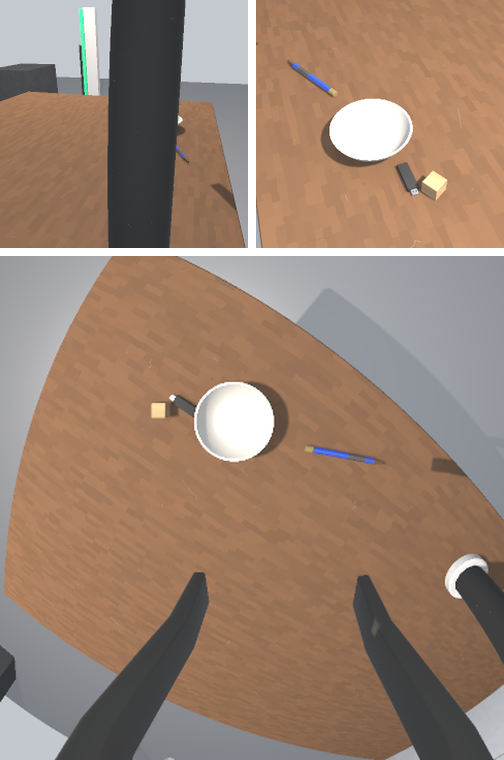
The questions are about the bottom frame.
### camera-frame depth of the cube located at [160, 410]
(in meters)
I'd say 0.383 meters.

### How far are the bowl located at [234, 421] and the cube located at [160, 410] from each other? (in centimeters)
10.2 centimeters

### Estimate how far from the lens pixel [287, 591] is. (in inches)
About 19.6 inches.

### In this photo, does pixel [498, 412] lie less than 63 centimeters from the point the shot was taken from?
No

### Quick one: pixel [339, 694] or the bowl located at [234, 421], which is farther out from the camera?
Pixel [339, 694] is the farther one.

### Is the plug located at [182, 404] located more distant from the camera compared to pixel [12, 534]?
No

